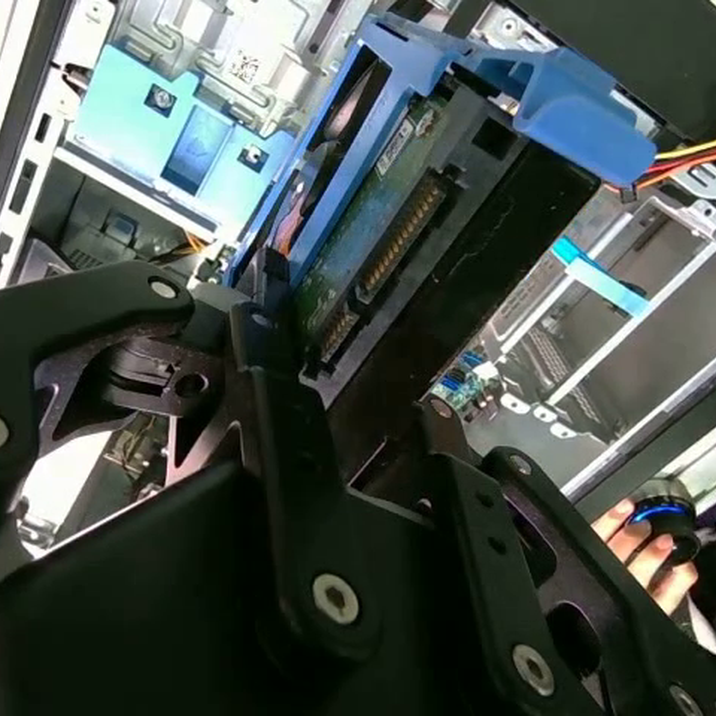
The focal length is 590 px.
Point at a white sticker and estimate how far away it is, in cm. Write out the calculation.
Position in the image: (404, 130)
Edges: (377, 172), (411, 122)
Size in pixels = √((411 - 377)² + (172 - 122)²) = 60 px
Real size ≈ 1.2 cm
Distance = focal length × real size / size in pixels = 590 × 1.2 / 60 = 11.8 cm
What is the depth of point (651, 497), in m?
0.529
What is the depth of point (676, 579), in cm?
53.6
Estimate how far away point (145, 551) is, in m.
0.067
